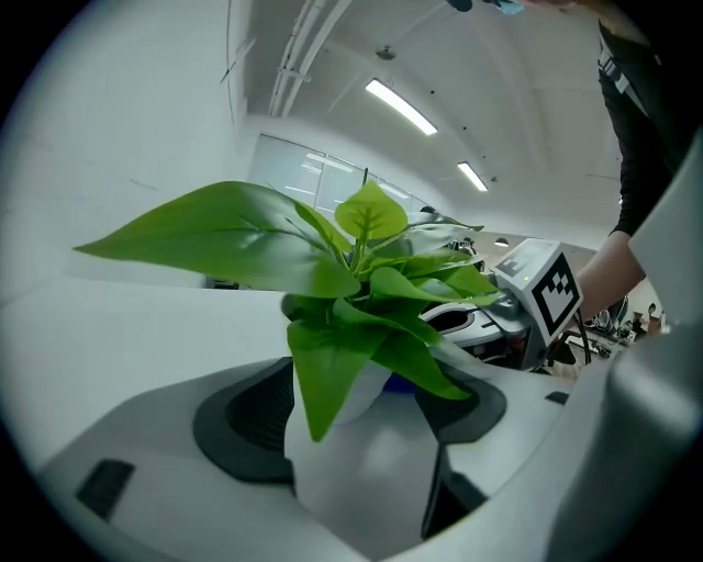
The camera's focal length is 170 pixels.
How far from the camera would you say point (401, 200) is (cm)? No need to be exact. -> Roughly 324 cm.
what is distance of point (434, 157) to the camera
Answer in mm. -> Roughly 3170 mm.
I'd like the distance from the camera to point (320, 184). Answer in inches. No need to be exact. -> Roughly 92 in.
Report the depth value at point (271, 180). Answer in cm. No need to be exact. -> Roughly 197 cm.
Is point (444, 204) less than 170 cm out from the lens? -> No.
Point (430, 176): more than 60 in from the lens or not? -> Yes.
